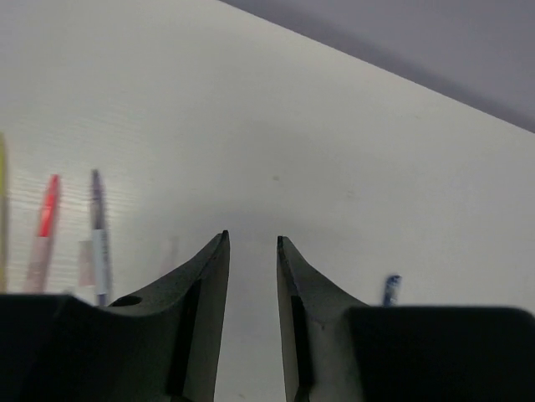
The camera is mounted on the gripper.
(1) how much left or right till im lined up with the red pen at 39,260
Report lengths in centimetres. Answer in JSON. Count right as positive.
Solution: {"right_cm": -16.1}
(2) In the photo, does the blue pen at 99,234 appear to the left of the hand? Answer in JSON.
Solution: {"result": true}
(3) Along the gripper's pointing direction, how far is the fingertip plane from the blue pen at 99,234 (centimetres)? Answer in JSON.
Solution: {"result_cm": 6.0}
